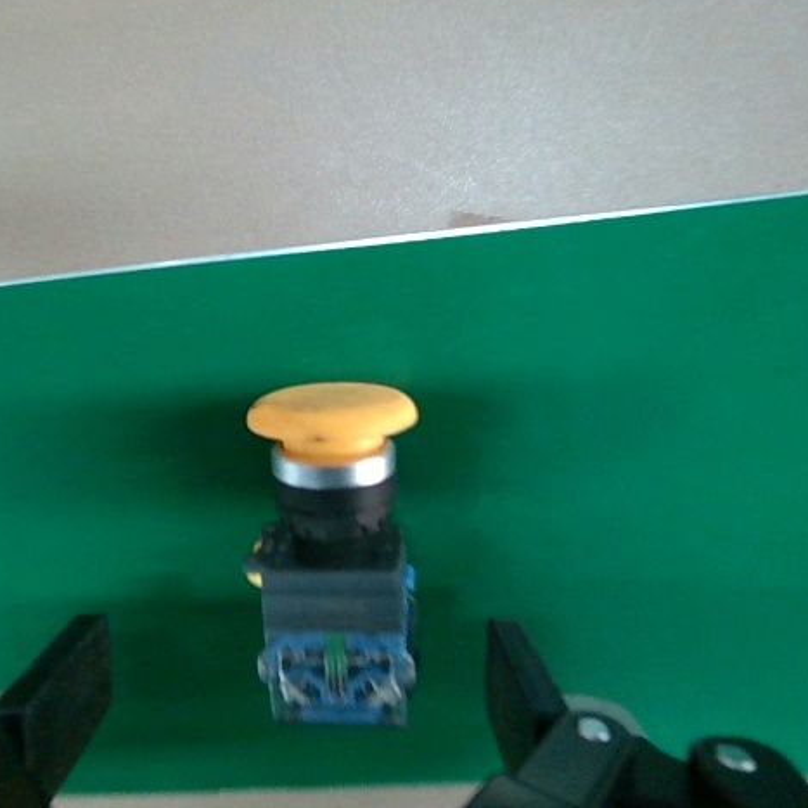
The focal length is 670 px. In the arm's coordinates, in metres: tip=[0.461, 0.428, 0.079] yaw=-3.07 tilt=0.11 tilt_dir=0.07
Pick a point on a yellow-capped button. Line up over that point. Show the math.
Yellow-capped button: at (331, 423)
Where the gripper would land: (304, 639)
Gap right in the picture ≈ 0.009 m
Gap up in the picture ≈ 0.055 m
Picture right, in the arm's axes = (cos(yaw), sin(yaw)) = (cos(-3.07), sin(-3.07)) = (-0.997, -0.072)
Picture up, in the arm's axes = (-sin(yaw), cos(yaw)) = (0.072, -0.997)
Move = gap right * picture right + gap up * picture up = 0.009 * (-0.997, -0.072) + 0.055 * (0.072, -0.997) = (-0.005, -0.055) m
Goal = tip + move = (0.461, 0.428) + (-0.005, -0.055) = (0.456, 0.373) m
Length of the move = sqrt((-0.005)^2 + (-0.055)^2) = 0.055 m
Lined up to begin with (within 0.02 m)? 0.055 >= 0.02, so no
